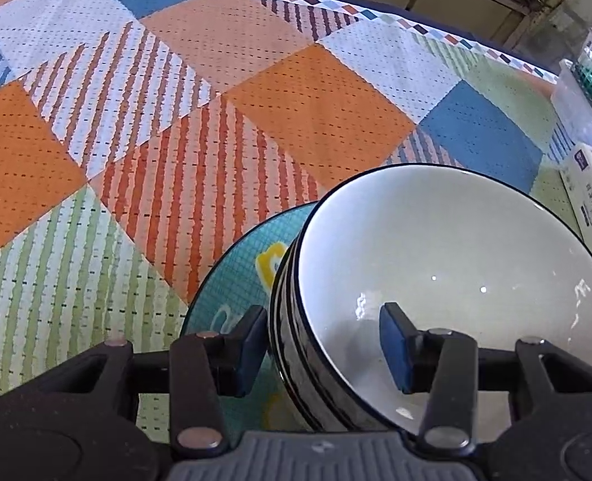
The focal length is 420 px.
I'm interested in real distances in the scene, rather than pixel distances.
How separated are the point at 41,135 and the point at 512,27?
1.423m

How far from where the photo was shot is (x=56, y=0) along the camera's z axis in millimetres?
303

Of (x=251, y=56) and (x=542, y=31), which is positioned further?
(x=542, y=31)

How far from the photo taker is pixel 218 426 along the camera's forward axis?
6.7cm

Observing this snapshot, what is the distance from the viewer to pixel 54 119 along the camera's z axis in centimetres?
24.8

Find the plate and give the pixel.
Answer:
[235,275]

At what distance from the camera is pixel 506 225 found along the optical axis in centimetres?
15.6

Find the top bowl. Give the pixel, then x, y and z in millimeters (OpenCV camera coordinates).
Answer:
(456, 265), at (64, 11, 161)

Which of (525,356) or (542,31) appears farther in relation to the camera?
(542,31)

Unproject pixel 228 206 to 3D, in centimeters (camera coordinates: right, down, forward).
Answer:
(-4.1, -2.0, 25.5)

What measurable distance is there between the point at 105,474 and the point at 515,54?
24.53 inches

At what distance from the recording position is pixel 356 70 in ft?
1.163

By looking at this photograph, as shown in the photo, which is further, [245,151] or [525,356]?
[245,151]

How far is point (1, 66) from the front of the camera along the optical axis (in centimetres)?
25.3

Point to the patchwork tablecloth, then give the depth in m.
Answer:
(89, 153), 0.244 m

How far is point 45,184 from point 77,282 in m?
0.070

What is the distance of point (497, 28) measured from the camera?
1.150 metres

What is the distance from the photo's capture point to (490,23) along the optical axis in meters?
1.136

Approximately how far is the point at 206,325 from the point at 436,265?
0.097 m

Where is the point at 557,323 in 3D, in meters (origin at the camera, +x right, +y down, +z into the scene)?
(0.100, 0.034, 0.138)
